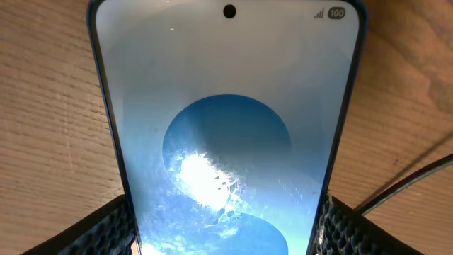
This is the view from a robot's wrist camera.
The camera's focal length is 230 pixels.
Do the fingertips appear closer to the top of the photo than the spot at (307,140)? Nope
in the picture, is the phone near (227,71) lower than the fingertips Nope
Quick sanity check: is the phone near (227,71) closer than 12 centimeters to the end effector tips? Yep
